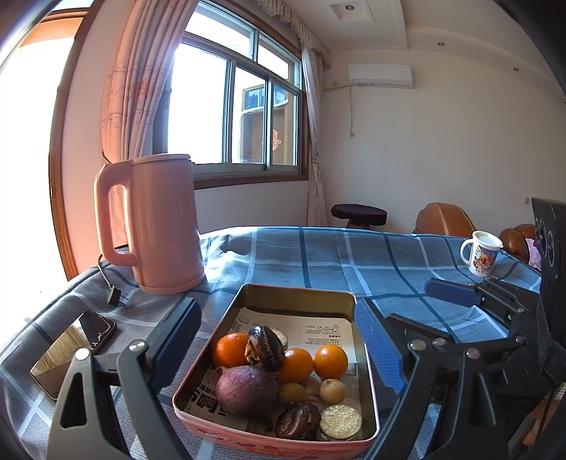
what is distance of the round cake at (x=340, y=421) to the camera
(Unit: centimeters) It's about 11.5 centimeters away.
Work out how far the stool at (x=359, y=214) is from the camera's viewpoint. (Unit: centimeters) About 201.8 centimeters from the camera.
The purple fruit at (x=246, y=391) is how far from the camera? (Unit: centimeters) The depth is 13.2 centimeters.
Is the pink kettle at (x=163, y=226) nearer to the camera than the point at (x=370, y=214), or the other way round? Should be the pink kettle at (x=163, y=226).
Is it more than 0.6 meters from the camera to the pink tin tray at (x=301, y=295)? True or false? false
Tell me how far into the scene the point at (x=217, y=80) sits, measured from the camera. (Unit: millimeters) It's 1194 millimeters away.
